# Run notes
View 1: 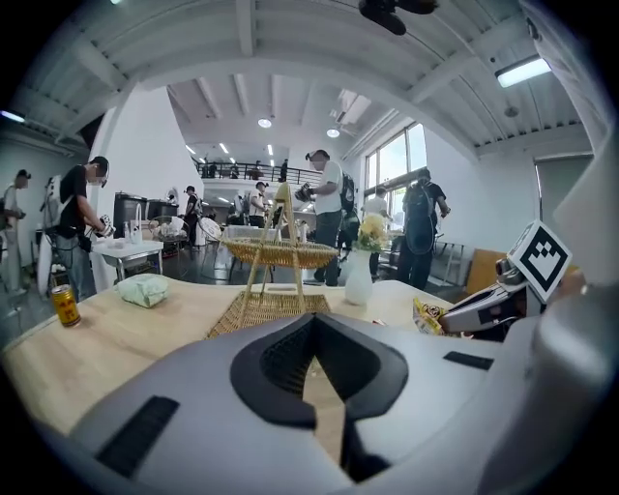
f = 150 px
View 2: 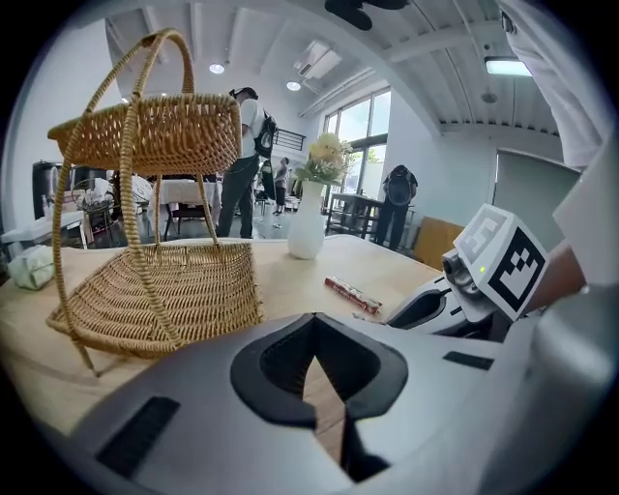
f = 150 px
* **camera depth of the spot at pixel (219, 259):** 25 cm
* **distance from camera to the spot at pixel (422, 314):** 16 cm
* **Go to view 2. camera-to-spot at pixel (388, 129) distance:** 276 cm
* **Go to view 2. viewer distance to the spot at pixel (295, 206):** 550 cm
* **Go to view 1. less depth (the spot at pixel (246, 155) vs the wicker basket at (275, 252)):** the wicker basket at (275, 252)
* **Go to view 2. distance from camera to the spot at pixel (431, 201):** 228 cm
